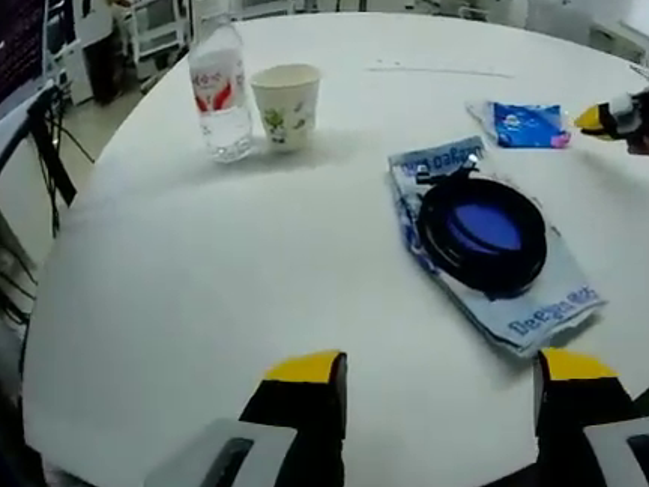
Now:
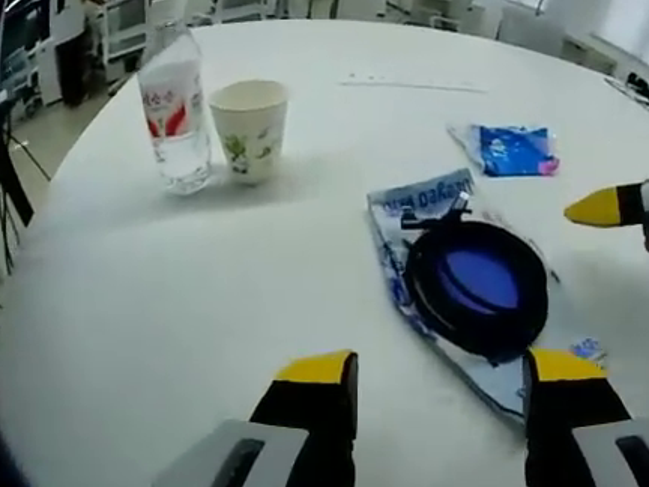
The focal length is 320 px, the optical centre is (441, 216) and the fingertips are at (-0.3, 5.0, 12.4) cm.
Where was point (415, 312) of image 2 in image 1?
[424, 252]
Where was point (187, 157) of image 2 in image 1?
[231, 129]
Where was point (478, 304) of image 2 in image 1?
[482, 246]
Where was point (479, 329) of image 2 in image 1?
[482, 268]
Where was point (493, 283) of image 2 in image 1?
[497, 229]
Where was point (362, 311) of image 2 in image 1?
[377, 256]
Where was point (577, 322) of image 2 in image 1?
[576, 273]
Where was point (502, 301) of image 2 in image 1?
[505, 244]
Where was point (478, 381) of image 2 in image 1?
[477, 313]
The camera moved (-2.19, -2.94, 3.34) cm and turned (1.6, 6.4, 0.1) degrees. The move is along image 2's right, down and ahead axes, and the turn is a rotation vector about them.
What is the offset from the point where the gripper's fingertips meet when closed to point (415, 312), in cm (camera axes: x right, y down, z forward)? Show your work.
Match in image 1: (424, 252)
Lens distortion: too large to triangulate
Depth ≈ 20.2 cm
Right of the camera ≈ -1.7 cm
Down from the camera ≈ 6.2 cm
Offset = (right, down, depth) − fingertips = (-1.7, 6.2, 20.2) − (-0.3, 5.0, 12.4) = (-1.4, 1.2, 7.8) cm
Between the fingers? no
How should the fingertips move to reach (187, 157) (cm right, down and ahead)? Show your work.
Match in image 1: (231, 129)
Lens distortion: too large to triangulate
Depth ≈ 20.4 cm
Right of the camera ≈ -21.6 cm
Down from the camera ≈ -5.1 cm
Offset = (right, down, depth) − fingertips = (-21.6, -5.1, 20.4) − (-0.3, 5.0, 12.4) = (-21.3, -10.1, 8.0) cm
Between the fingers? no
